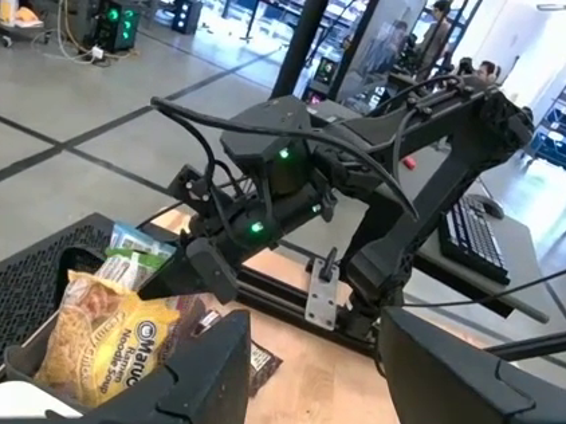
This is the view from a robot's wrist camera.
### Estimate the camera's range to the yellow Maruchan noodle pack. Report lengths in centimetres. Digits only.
43.1

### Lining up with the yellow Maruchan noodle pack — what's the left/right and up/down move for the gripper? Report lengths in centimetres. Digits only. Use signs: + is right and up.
[-16.7, -16.9]

